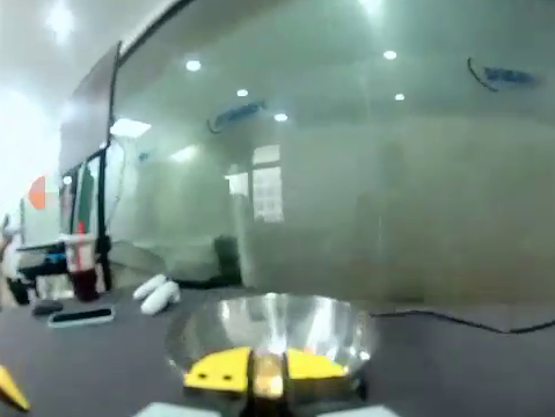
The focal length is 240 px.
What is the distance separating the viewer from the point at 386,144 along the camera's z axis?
0.504 meters

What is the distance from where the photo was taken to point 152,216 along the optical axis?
98.7cm

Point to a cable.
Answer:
[477,324]

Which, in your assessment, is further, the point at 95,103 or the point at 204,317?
the point at 95,103

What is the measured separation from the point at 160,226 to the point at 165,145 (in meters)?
0.349

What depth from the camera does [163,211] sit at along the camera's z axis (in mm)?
941

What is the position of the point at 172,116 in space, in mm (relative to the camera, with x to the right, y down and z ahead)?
(-437, -403, 914)

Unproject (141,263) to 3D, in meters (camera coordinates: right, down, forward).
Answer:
(-0.678, 0.261, 1.061)

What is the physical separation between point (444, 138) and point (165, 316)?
714mm

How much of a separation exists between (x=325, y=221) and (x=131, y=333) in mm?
492

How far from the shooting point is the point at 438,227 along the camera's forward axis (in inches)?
17.29

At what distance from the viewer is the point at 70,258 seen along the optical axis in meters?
0.471

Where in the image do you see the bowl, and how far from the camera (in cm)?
[269,328], 26.7 cm

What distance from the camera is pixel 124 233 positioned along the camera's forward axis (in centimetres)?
115.5

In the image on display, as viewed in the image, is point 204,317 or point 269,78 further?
point 269,78

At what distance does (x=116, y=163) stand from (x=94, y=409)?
4.671ft

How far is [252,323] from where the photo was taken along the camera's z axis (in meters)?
0.269

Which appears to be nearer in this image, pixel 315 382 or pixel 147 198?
pixel 315 382

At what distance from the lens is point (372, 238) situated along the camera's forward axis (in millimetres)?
523

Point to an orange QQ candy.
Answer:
(268, 381)
